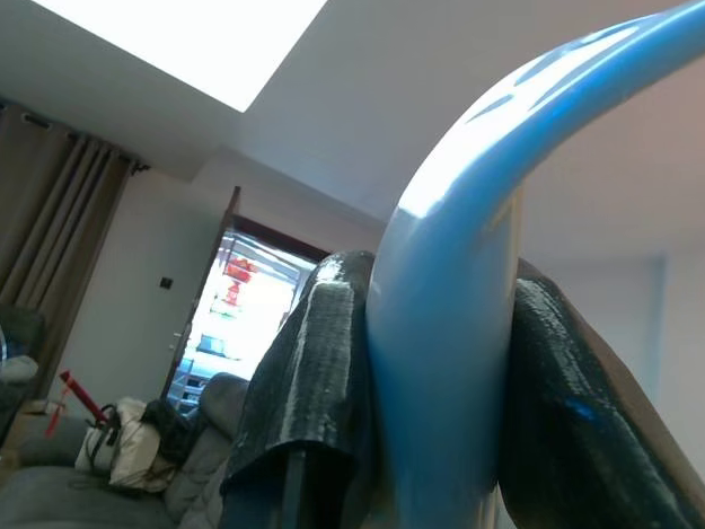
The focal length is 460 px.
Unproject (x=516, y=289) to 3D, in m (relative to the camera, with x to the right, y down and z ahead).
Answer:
(0.025, 0.004, 0.070)

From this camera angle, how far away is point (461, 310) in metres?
0.060

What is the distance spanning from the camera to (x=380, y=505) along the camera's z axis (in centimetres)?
6.7

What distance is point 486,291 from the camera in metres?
0.061

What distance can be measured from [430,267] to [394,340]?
0.037ft

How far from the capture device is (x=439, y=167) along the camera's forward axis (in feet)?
0.208

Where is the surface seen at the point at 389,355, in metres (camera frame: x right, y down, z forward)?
(0.005, 0.013, 0.064)

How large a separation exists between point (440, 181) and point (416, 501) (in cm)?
4.6

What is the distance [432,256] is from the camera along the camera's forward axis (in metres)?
0.060

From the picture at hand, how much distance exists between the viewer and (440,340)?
61mm

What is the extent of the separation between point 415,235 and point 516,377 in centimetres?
2.4

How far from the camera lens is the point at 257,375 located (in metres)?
0.062

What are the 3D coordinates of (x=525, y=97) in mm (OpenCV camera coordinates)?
(23, -23, 62)

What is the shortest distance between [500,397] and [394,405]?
0.015 metres

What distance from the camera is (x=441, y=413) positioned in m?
0.063

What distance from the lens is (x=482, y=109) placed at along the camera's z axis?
0.218ft

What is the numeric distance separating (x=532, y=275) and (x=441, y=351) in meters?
0.023
